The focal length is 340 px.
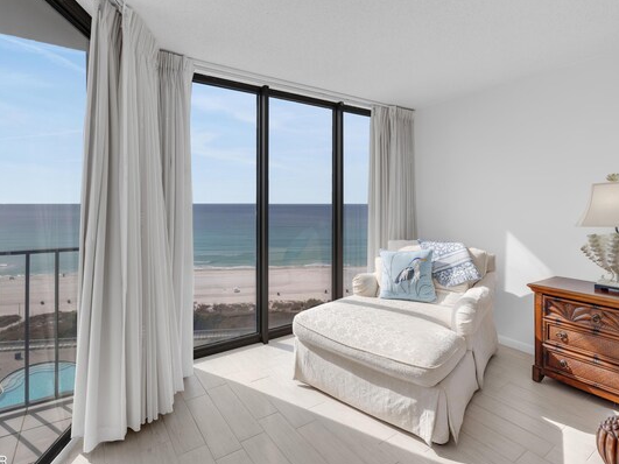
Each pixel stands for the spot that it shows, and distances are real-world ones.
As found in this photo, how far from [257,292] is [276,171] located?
3.81 ft

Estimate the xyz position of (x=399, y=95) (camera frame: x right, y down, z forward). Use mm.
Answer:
(885, -1363, 3410)

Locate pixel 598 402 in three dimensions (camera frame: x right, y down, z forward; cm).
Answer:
(188, 112, 227)

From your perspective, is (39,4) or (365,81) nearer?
(39,4)

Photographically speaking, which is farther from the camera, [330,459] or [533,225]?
[533,225]

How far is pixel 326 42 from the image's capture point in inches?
91.2

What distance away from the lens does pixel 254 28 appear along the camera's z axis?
2135mm

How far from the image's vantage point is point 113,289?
1.78 m

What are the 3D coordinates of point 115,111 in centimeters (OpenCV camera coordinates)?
(-106, -66, 181)

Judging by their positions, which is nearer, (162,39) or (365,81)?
(162,39)

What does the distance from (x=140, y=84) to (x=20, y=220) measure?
102cm

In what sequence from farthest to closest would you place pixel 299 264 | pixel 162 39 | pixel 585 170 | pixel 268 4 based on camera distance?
pixel 299 264 → pixel 585 170 → pixel 162 39 → pixel 268 4

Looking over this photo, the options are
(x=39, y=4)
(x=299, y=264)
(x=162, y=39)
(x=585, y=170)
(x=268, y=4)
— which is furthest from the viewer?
(x=299, y=264)

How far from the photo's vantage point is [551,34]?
89.5 inches

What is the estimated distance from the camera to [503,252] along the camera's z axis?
3.23 metres

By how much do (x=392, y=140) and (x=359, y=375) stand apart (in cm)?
258

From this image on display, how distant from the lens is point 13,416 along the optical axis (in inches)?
56.8

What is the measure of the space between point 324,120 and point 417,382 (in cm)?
265

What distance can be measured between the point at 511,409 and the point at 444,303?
77cm

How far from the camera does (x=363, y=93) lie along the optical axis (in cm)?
336

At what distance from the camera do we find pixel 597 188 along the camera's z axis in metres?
2.34

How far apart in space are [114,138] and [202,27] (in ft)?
3.00

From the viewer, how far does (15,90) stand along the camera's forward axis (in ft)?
4.61
